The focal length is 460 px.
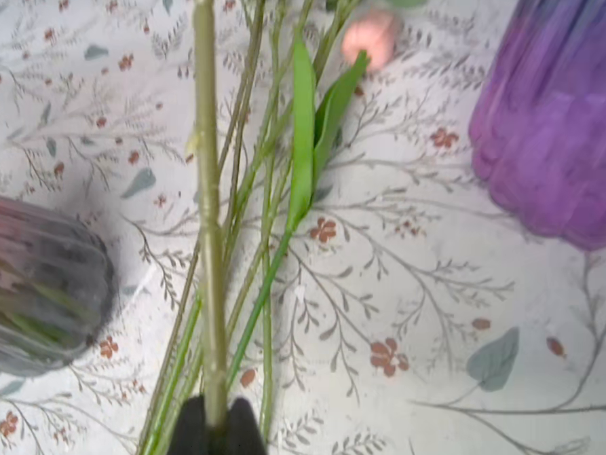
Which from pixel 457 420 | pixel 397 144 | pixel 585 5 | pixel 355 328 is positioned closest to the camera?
pixel 585 5

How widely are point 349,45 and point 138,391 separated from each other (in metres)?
0.251

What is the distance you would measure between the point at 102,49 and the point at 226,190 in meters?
0.210

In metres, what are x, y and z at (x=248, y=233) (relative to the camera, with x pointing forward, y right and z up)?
(0.308, -0.038, -0.003)

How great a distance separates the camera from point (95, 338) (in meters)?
0.308

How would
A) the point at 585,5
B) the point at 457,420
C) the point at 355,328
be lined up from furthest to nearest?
the point at 355,328 > the point at 457,420 > the point at 585,5

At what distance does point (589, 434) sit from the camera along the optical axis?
241 millimetres

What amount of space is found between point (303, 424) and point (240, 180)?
14.7 centimetres

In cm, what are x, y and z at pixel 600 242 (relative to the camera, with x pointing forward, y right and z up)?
(23.8, 13.1, -0.3)

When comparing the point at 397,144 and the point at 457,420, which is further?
the point at 397,144

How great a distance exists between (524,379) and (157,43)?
0.350 m

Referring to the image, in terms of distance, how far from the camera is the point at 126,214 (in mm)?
335

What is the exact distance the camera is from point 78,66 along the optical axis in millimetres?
403

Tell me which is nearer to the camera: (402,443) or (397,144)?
(402,443)

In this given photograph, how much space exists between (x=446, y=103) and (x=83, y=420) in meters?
0.302

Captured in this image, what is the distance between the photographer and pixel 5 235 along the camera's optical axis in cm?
22.8

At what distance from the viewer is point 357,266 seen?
286 mm

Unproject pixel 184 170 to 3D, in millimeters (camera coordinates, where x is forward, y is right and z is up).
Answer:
(336, -92, 41)

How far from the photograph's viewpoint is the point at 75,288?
273 mm

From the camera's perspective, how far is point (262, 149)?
302 millimetres

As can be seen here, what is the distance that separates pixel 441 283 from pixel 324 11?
21.0cm

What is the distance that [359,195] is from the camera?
0.982 feet
